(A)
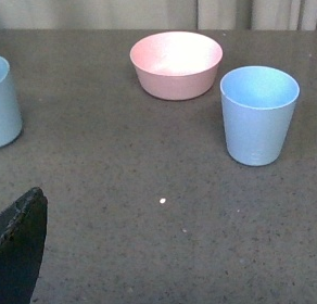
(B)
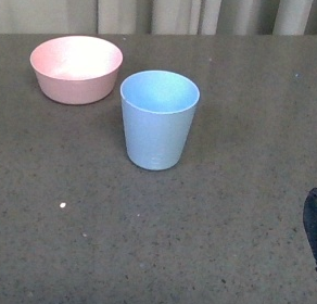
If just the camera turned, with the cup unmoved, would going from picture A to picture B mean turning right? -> yes
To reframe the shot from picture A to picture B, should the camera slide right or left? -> right
